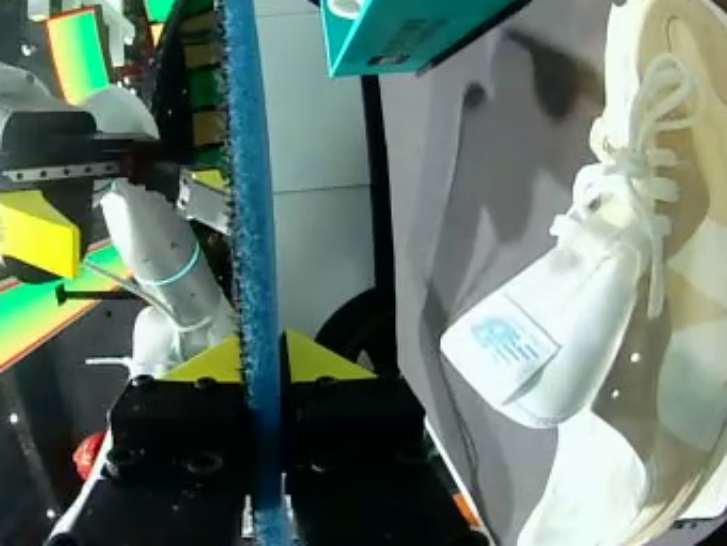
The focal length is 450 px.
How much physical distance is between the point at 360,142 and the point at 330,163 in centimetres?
22.1

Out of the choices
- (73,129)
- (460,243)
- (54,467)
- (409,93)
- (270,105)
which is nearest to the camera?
(73,129)

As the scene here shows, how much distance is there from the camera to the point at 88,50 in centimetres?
509.0

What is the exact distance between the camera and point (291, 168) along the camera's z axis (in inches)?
96.52

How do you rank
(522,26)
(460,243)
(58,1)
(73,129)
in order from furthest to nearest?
1. (58,1)
2. (460,243)
3. (522,26)
4. (73,129)

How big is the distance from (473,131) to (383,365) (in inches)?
88.07

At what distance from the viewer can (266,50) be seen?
229.2cm

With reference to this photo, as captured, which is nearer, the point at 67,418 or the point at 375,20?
the point at 375,20

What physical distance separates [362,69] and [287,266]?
6.626 feet

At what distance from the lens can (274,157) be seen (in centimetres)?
241.6

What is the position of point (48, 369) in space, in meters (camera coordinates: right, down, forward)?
(-4.857, 1.847, 5.937)

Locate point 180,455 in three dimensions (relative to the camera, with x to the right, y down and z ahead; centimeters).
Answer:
(-3.0, 3.4, 7.3)

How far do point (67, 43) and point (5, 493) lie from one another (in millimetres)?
7065

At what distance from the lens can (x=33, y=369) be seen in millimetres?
5600

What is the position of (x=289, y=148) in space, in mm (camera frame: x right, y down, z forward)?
(-405, -688, 2429)

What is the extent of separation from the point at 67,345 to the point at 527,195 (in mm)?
7475

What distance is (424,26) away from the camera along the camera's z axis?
1.337 feet

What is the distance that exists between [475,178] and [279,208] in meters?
2.06

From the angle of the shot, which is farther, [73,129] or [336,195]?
[336,195]

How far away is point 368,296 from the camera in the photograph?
270.3 cm

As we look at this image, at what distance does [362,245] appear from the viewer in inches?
104.18

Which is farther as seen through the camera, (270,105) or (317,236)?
(317,236)

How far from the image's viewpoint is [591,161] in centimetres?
30.3
